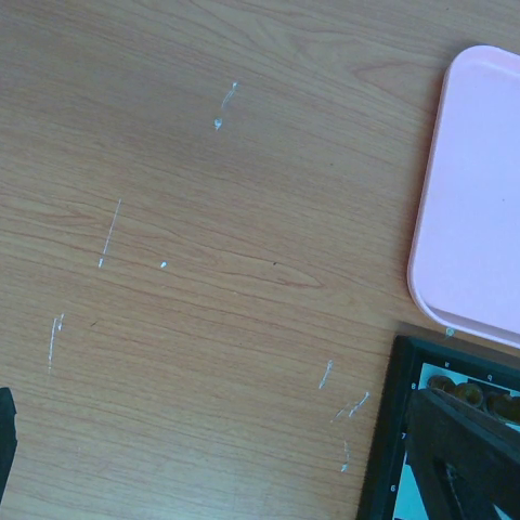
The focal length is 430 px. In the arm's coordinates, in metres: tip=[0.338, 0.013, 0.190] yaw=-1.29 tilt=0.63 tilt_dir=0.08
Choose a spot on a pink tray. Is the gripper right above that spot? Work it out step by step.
Pink tray: pixel (483, 275)
Going straight down, the gripper lands at: (172, 366)
Gap right in the image ~ 0.223 m
Gap up in the image ~ 0.061 m
Image right, in the arm's axes = (cos(yaw), sin(yaw)) = (cos(-1.29), sin(-1.29)) = (0.277, -0.961)
Image up, in the arm's axes = (-sin(yaw), cos(yaw)) = (0.961, 0.277)
Move = gap right * image right + gap up * image up = 0.223 * (0.277, -0.961) + 0.061 * (0.961, 0.277) = (0.120, -0.197) m
Goal = tip + move = (0.338, 0.013) + (0.120, -0.197) = (0.458, -0.184) m
Length of the move = sqrt(0.120**2 + (-0.197)**2) = 0.231 m
Lined up (within 0.02 m)? 0.231 >= 0.02, so no
